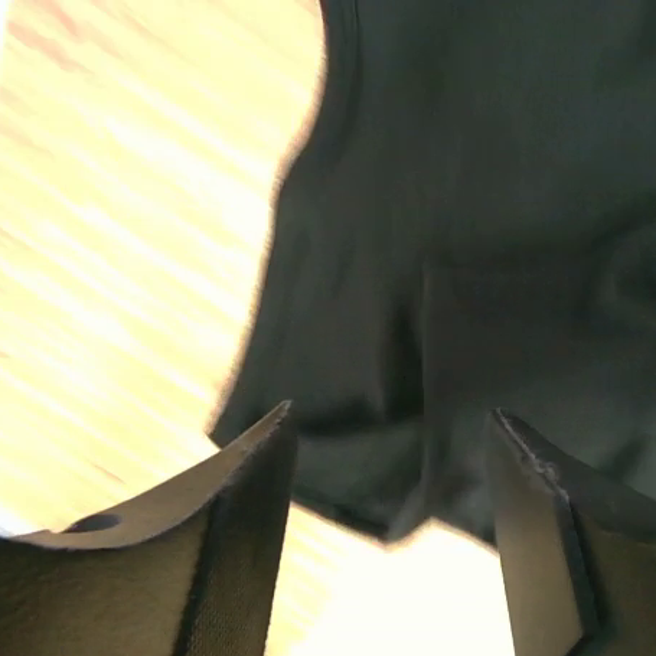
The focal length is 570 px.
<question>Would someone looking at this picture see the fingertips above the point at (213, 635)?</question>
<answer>yes</answer>
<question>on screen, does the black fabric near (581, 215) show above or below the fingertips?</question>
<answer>above</answer>
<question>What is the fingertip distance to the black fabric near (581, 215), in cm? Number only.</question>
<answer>10.7</answer>
